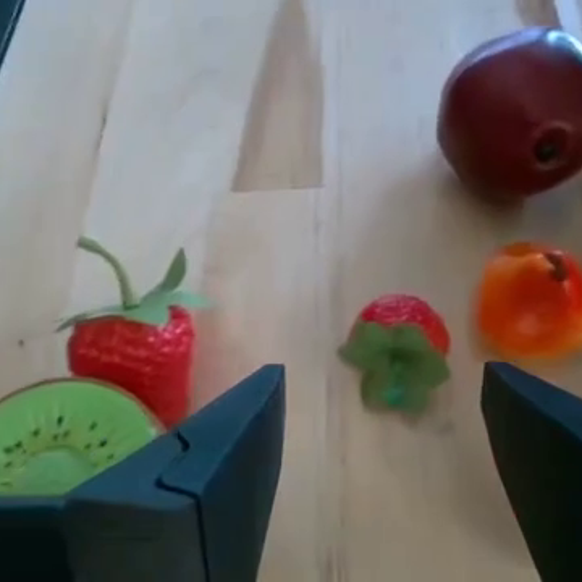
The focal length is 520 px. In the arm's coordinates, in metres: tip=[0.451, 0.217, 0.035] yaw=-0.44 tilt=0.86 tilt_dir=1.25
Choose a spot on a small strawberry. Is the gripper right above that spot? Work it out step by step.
Small strawberry: at (393, 343)
Spot straight below the gripper: (398, 421)
Gap right in the picture ~ 0.001 m
Gap up in the picture ~ 0.015 m
Picture right, in the arm's axes = (cos(yaw), sin(yaw)) = (cos(-0.44), sin(-0.44)) = (0.905, -0.426)
Picture up, in the arm's axes = (-sin(yaw), cos(yaw)) = (0.426, 0.905)
Move = gap right * picture right + gap up * picture up = 0.001 * (0.905, -0.426) + 0.015 * (0.426, 0.905) = (0.007, 0.013) m
Target = tip + move = (0.451, 0.217) + (0.007, 0.013) = (0.458, 0.230) m
Length of the move = sqrt(0.007**2 + 0.013**2) = 0.015 m
Lined up (within 0.02 m)? 0.015 < 0.02, so yes
